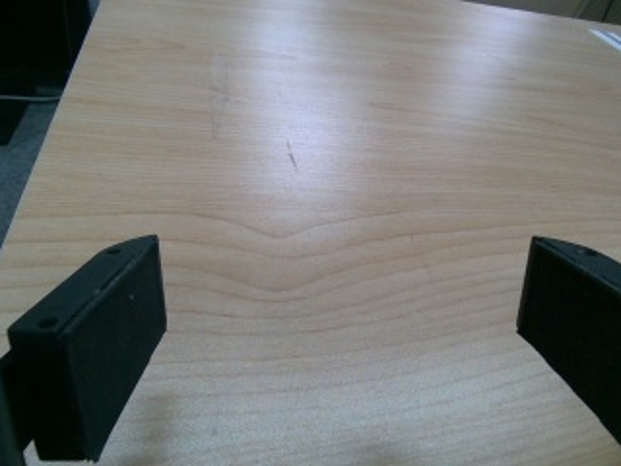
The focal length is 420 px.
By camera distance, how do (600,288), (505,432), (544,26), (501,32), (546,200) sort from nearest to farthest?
(600,288) < (505,432) < (546,200) < (501,32) < (544,26)

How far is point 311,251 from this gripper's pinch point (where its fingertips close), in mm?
48

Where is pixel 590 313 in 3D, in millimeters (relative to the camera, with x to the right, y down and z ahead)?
(53, 15, 80)

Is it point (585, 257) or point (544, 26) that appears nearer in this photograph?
point (585, 257)

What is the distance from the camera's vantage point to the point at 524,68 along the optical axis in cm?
34.8

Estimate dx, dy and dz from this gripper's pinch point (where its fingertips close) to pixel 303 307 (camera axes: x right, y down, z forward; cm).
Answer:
(-1.0, 1.8, 2.9)

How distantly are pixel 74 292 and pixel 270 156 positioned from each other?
138 millimetres

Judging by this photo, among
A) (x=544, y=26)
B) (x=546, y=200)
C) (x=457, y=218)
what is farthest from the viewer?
(x=544, y=26)

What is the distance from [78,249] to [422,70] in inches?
10.11

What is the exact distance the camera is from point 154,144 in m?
0.187

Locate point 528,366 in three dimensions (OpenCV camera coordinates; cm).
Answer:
(7.4, 4.5, 14.4)

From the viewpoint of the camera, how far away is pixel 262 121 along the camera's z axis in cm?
21.6

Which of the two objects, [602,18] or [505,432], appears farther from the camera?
[602,18]

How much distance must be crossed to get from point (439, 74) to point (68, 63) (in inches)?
51.31

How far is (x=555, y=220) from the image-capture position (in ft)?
0.675

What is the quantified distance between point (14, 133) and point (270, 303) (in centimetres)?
126.2

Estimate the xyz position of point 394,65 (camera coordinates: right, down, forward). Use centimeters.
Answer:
(6.0, -12.0, 30.1)

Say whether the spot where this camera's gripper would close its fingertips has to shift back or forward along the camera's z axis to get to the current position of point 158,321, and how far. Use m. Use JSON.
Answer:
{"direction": "back", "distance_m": 0.022}

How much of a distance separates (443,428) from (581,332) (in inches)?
2.26

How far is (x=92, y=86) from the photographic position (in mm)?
210

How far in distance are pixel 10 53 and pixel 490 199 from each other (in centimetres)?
146.7

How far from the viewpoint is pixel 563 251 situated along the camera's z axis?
89 mm

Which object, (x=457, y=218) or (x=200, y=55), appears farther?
(x=200, y=55)

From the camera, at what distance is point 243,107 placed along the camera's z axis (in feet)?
0.730

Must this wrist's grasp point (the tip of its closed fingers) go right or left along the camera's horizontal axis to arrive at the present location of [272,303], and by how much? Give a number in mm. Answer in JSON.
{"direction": "left", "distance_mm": 21}

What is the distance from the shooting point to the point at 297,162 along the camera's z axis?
0.652 ft

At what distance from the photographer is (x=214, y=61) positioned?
9.90 inches
